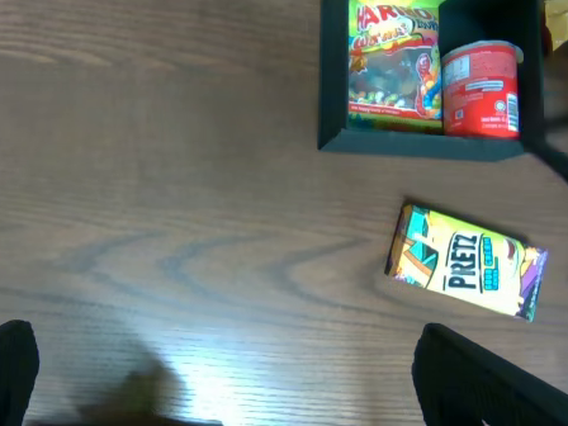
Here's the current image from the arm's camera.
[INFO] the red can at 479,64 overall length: 9.5 cm.
